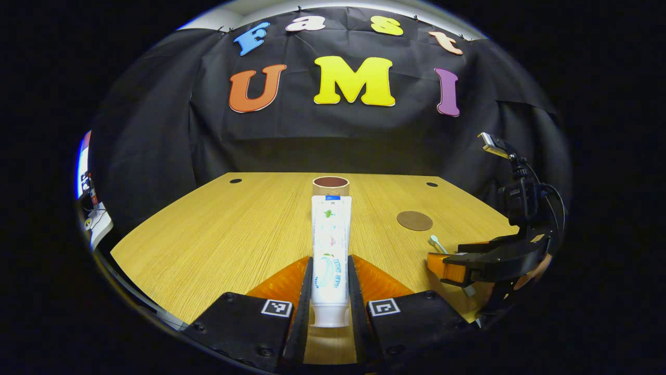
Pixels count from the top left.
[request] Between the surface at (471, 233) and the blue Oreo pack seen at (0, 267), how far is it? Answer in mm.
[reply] no blue Oreo pack in view
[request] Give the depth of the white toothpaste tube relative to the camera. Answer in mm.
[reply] 132 mm
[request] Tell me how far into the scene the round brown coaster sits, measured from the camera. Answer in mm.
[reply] 356 mm
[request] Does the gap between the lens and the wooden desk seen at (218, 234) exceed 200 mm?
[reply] yes
